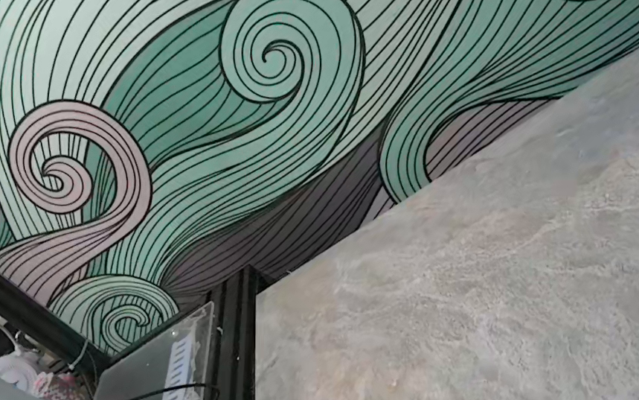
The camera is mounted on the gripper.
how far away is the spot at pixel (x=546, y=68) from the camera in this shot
56.4 cm
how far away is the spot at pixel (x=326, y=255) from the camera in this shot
57.4 cm
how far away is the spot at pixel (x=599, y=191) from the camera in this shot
42.5 cm
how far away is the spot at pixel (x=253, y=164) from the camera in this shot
58.9 cm
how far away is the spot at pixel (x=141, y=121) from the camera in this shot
54.8 cm
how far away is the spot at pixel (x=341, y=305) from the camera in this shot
50.5 cm
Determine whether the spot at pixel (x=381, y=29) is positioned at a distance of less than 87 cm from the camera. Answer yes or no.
yes
